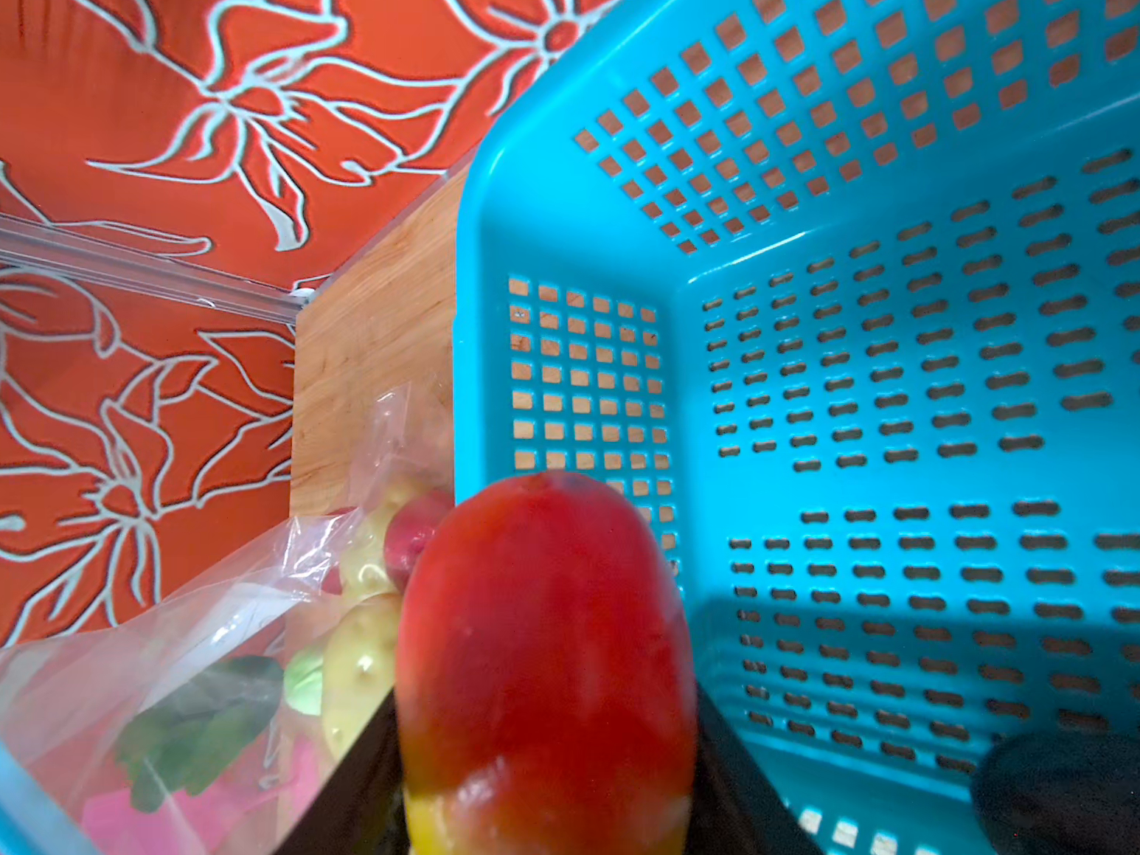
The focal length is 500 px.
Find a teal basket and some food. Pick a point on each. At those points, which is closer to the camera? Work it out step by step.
Teal basket: pixel (866, 285), depth ≈ 18.3 cm
Food: pixel (546, 682), depth ≈ 6.1 cm
Comparison: 6.1 < 18.3
Closer: food
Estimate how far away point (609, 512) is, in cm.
7.5
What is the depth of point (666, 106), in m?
0.159
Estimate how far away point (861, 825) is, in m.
0.158
